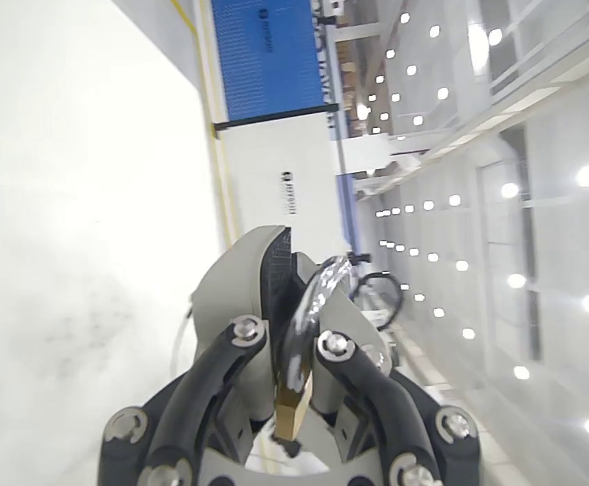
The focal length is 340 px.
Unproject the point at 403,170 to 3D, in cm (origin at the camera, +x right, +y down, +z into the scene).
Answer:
(345.9, -231.0, 1069.2)

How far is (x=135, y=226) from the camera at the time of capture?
14.03 inches

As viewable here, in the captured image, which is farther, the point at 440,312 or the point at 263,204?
the point at 440,312

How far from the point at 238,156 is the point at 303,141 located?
0.609m

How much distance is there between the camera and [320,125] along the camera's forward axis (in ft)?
9.795

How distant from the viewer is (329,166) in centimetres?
302.9

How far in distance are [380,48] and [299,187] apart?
9.758 meters

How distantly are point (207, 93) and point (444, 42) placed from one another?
7.869 meters

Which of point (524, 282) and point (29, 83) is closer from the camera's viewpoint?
point (29, 83)

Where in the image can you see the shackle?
(315, 298)

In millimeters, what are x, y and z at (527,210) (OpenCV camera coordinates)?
(5192, -725, 7296)

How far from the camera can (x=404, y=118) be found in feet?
34.376

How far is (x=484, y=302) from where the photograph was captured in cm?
853.6

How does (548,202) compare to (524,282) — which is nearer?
(548,202)

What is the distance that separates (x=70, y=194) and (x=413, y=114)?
1113.2cm

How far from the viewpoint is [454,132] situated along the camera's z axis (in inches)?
332.39

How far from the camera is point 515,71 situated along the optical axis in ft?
21.772

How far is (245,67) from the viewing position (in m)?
2.971
